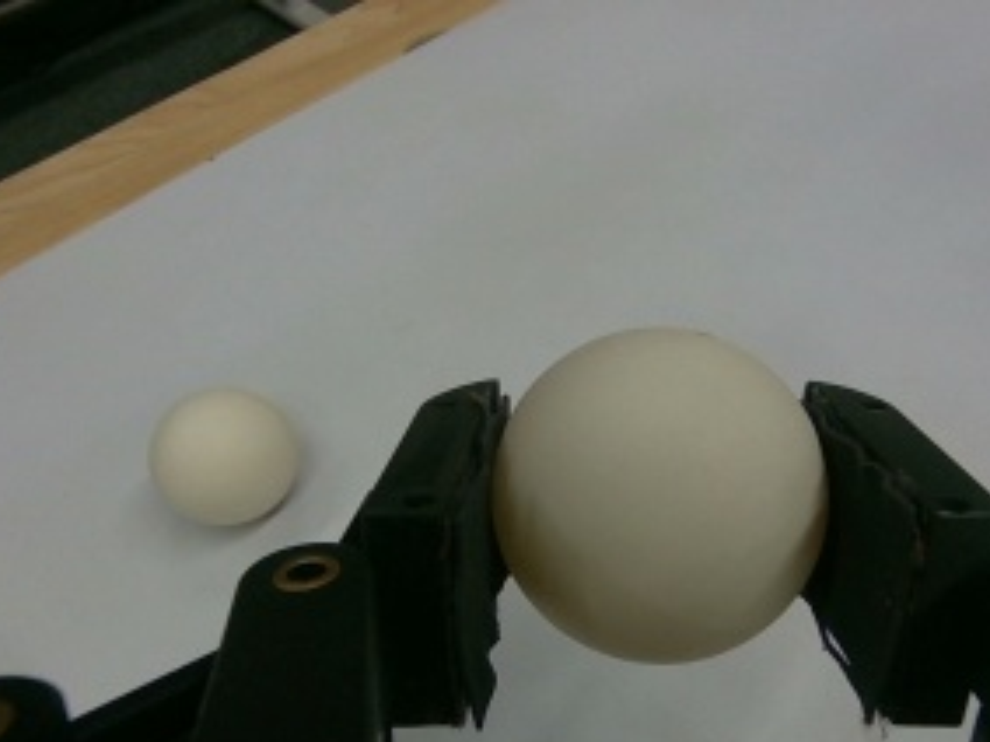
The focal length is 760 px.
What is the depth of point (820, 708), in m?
0.196
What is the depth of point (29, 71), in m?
1.533
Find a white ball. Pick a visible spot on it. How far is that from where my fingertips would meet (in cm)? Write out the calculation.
Where the fingertips would meet: at (645, 471), depth ~ 11.4 cm
White ball: at (222, 453), depth ~ 20.6 cm
Forward = object depth - fingertip depth = 20.6 - 11.4 = 9.2 cm
Right of the fingertips ~ -10.7 cm
Down from the fingertips ~ 0.1 cm
Straight-line distance = sqrt(forward**2 + right**2 + down**2) = sqrt(9.2**2 + (-10.7)**2 + 0.1**2) = 14.1 cm
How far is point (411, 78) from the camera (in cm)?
37.0
